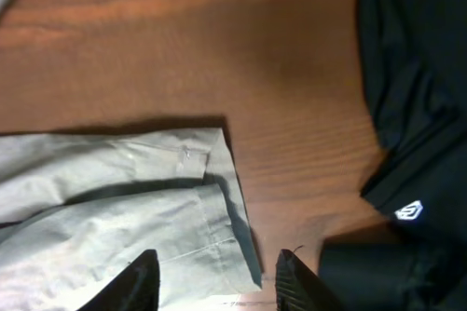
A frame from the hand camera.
Given that the black garment at <437, 284> won't move, must the cloth at <49, 206> go left or right to reach it?
=> Right
Which way, up or down in the image, would the black garment at <437, 284> have to slide to end up at the cloth at <49, 206>?
=> Up
